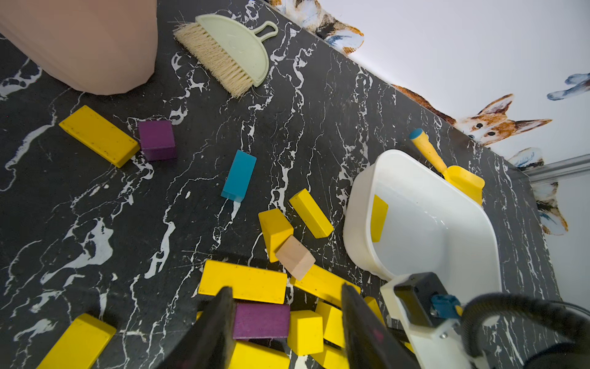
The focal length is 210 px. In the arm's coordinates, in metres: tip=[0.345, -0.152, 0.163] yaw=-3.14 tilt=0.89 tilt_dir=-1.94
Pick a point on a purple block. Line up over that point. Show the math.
Purple block: pixel (156, 136)
Spot straight below the gripper: (234, 275)
Gap right in the image ≈ -0.090 m
Gap up in the image ≈ 0.124 m
Image right, in the arm's axes = (cos(yaw), sin(yaw)) = (cos(-3.14), sin(-3.14)) = (-1.000, -0.002)
Image up, in the arm's axes = (-sin(yaw), cos(yaw)) = (0.002, -1.000)
Move = gap right · image right + gap up · image up = -0.090 · (-1.000, -0.002) + 0.124 · (0.002, -1.000) = (0.090, -0.124) m
Goal = tip + move = (0.345, -0.152) + (0.090, -0.124) = (0.435, -0.276) m
Length of the move = √(0.090² + (-0.124)²) = 0.153 m
Lined up to begin with (within 0.02 m)? 0.153 ≥ 0.02, so no
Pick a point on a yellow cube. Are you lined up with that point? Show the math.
Yellow cube: pixel (306, 335)
Spot straight below the gripper: (234, 275)
Gap right in the image ≈ 0.074 m
Gap up in the image ≈ -0.053 m
Image right, in the arm's axes = (cos(yaw), sin(yaw)) = (cos(-3.14), sin(-3.14)) = (-1.000, -0.002)
Image up, in the arm's axes = (-sin(yaw), cos(yaw)) = (0.002, -1.000)
Move = gap right · image right + gap up · image up = 0.074 · (-1.000, -0.002) + (-0.053) · (0.002, -1.000) = (-0.074, 0.053) m
Goal = tip + move = (0.345, -0.152) + (-0.074, 0.053) = (0.271, -0.099) m
Length of the move = √((-0.074)² + 0.053²) = 0.091 m
Lined up (within 0.02 m)? 0.091 ≥ 0.02, so no
